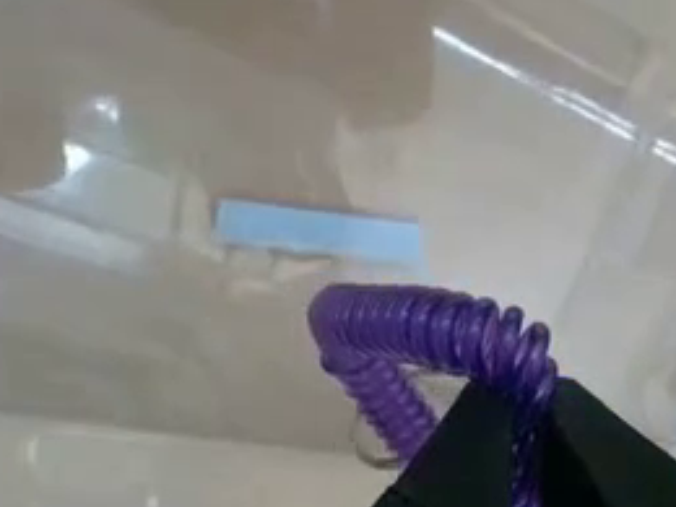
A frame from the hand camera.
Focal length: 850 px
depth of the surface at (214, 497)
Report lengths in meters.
0.21 meters
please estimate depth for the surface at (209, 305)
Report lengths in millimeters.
188 millimeters
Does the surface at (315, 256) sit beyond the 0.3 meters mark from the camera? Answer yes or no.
no
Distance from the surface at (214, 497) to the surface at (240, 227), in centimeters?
7 centimeters
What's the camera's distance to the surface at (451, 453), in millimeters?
82 millimeters
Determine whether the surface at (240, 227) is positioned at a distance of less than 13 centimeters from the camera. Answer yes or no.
no
